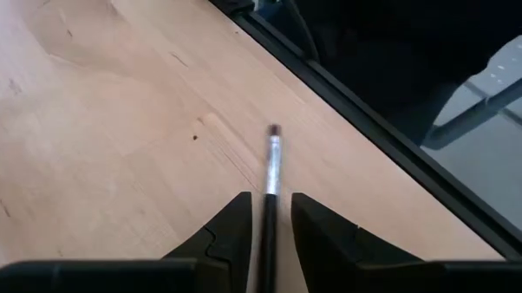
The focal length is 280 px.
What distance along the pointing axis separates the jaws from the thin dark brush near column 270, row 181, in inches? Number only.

0.5

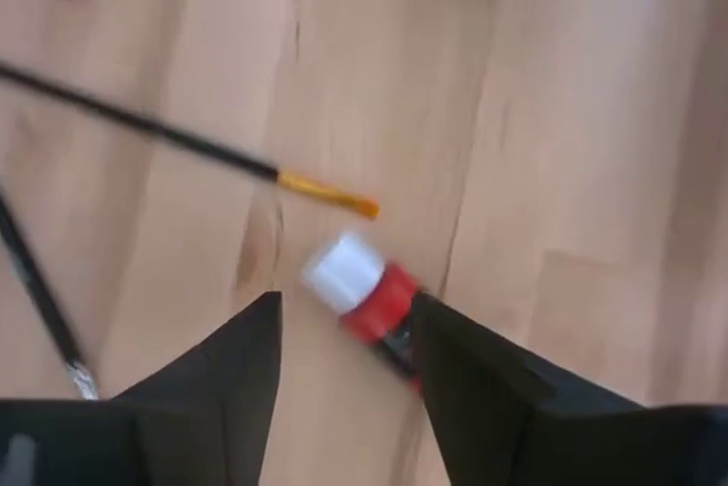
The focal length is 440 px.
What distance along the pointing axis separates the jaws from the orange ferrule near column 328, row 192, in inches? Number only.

3.3

